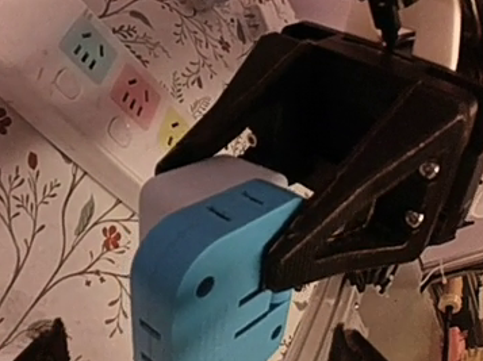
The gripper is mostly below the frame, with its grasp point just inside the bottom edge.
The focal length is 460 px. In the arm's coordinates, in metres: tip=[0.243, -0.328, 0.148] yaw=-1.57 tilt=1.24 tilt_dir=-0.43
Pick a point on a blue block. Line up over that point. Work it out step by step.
Blue block: pixel (207, 319)
Going straight down, the gripper lands at: (144, 356)
Error right in the picture ≈ 0.011 m
Error up in the picture ≈ 0.010 m
Picture right, in the arm's axes = (cos(yaw), sin(yaw)) = (cos(-1.57), sin(-1.57)) = (0.001, -1.000)
Picture up, in the arm's axes = (-sin(yaw), cos(yaw)) = (1.000, 0.001)
Move = error right × picture right + error up × picture up = 0.011 × (0.001, -1.000) + 0.010 × (1.000, 0.001) = (0.010, -0.011) m
Goal = tip + move = (0.243, -0.328) + (0.010, -0.011) = (0.253, -0.339) m
Length of the move = √(0.010² + (-0.011)²) = 0.015 m
Lined up to begin with (within 0.02 m)? 0.015 < 0.02, so yes
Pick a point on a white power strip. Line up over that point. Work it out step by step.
White power strip: pixel (35, 45)
Going straight down, the gripper lands at: (144, 356)
Error right in the picture ≈ -0.006 m
Error up in the picture ≈ 0.154 m
Picture right, in the arm's axes = (cos(yaw), sin(yaw)) = (cos(-1.57), sin(-1.57)) = (0.001, -1.000)
Picture up, in the arm's axes = (-sin(yaw), cos(yaw)) = (1.000, 0.001)
Move = error right × picture right + error up × picture up = -0.006 × (0.001, -1.000) + 0.154 × (1.000, 0.001) = (0.154, 0.006) m
Goal = tip + move = (0.243, -0.328) + (0.154, 0.006) = (0.397, -0.322) m
Length of the move = √(0.154² + 0.006²) = 0.154 m
Lined up to begin with (within 0.02 m)? 0.154 ≥ 0.02, so no
